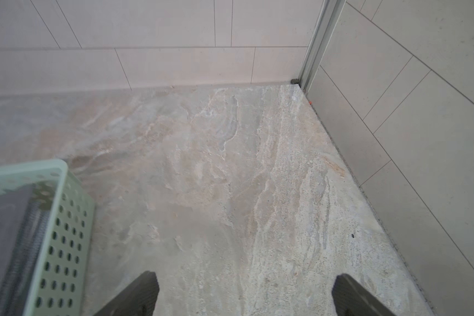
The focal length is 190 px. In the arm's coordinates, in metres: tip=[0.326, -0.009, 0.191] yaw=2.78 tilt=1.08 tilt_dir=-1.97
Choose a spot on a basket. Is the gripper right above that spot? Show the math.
Basket: at (51, 311)
Where the gripper would land: (237, 297)
Error right in the picture ≈ -0.187 m
Error up in the picture ≈ -0.015 m
Picture right, in the arm's axes = (cos(yaw), sin(yaw)) = (cos(2.78), sin(2.78)) = (-0.935, 0.354)
Picture up, in the arm's axes = (-sin(yaw), cos(yaw)) = (-0.354, -0.935)
Move = error right × picture right + error up × picture up = -0.187 × (-0.935, 0.354) + (-0.015) × (-0.354, -0.935) = (0.180, -0.052) m
New position = tip + move = (0.326, -0.009) + (0.180, -0.052) = (0.506, -0.061) m
Length of the move = √(0.180² + (-0.052)²) = 0.187 m
Lined up (within 0.02 m)? 0.187 ≥ 0.02, so no
